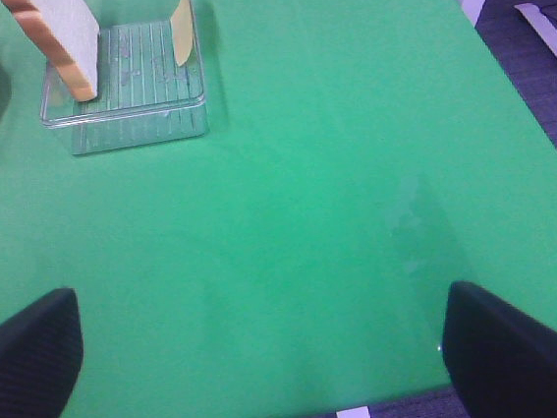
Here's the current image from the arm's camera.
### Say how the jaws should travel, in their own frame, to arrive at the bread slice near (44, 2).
Left 6.4 inches, up 2.9 inches and forward 12.6 inches

